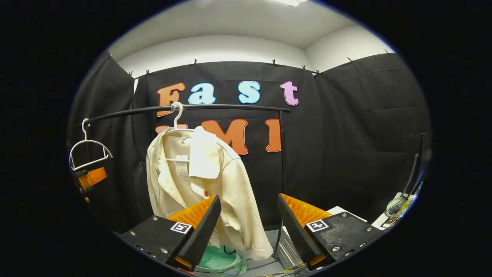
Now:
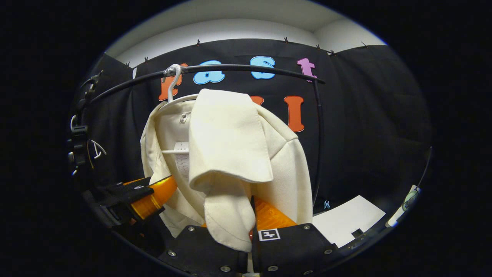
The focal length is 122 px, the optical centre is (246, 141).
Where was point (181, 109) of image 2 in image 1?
[182, 134]
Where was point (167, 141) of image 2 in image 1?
[170, 153]
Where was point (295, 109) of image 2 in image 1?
[275, 130]
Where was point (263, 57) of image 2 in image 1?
[250, 82]
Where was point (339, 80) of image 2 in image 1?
[320, 101]
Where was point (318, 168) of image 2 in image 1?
[284, 179]
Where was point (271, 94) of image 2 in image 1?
[254, 117]
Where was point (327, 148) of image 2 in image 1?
[305, 164]
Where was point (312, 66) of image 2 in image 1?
[294, 89]
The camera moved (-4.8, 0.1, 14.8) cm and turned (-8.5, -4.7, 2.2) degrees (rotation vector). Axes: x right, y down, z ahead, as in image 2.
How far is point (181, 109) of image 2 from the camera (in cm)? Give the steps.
Same point in image 1: (182, 134)
Lens distortion: too large to triangulate
Estimated depth ≈ 20.8 cm
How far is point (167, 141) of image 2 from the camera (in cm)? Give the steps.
Same point in image 1: (170, 153)
Lens distortion: too large to triangulate
Estimated depth ≈ 22.2 cm
